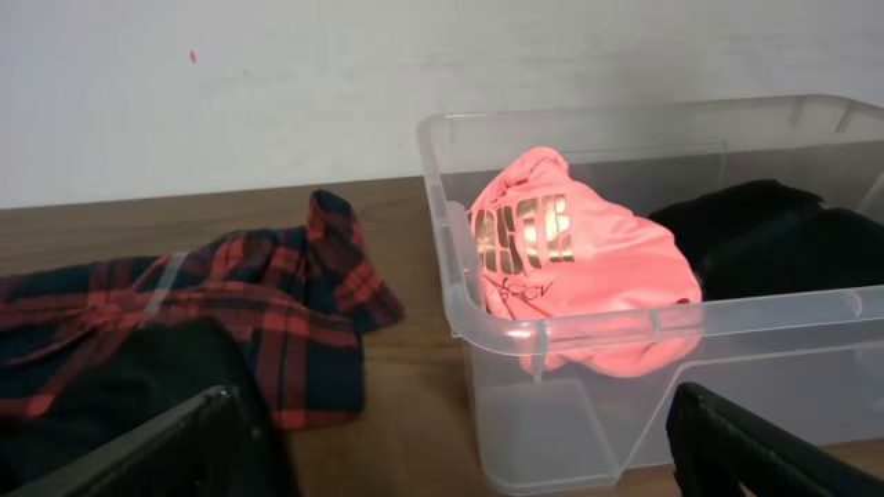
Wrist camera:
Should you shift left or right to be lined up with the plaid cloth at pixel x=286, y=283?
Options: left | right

left

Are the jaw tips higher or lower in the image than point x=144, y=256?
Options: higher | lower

lower

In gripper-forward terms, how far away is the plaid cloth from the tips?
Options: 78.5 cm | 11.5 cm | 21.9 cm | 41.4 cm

21.9 cm

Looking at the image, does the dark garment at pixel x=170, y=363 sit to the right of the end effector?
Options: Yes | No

No

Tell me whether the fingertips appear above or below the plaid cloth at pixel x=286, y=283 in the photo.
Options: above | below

below

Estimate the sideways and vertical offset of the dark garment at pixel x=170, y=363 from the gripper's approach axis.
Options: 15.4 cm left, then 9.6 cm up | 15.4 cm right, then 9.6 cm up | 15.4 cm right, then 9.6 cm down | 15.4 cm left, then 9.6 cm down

15.4 cm left, then 9.6 cm down

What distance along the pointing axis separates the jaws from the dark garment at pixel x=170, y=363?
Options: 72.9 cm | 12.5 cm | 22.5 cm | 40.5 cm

12.5 cm

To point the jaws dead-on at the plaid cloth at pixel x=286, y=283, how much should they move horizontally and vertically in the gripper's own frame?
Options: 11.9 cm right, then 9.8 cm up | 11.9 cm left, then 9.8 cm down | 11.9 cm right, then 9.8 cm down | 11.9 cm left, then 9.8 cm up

11.9 cm left, then 9.8 cm down

